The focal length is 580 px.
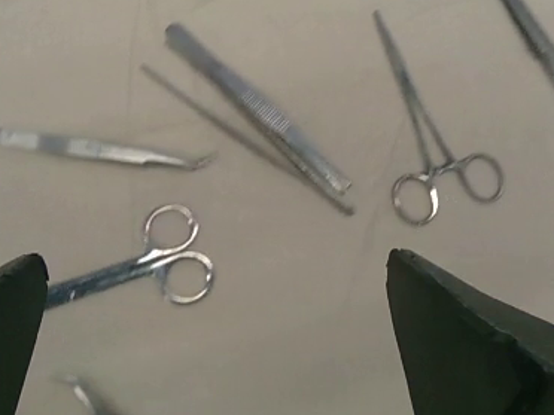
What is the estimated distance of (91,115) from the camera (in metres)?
0.306

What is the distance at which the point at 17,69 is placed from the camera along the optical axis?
0.305 meters

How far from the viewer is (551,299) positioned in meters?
0.323

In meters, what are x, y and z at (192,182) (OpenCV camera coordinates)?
(-0.045, -0.014, 0.308)

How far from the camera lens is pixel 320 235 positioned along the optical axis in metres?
0.313

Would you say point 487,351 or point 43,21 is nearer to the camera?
point 487,351

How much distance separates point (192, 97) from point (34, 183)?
0.095 m

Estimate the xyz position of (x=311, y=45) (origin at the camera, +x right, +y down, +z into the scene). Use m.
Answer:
(0.020, -0.093, 0.329)

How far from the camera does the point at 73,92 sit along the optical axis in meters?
0.307

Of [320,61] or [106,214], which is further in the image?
[320,61]

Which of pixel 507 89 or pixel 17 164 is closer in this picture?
pixel 17 164

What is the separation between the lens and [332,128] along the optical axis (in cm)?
32.3

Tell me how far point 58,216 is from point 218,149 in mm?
90

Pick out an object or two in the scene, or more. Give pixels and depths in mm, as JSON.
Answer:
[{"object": "scissors", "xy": [133, 271], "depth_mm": 297}]

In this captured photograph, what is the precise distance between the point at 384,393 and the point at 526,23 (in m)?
0.231

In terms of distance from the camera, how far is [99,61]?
1.021 ft

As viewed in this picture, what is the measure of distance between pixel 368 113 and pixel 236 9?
97 mm

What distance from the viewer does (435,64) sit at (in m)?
0.338
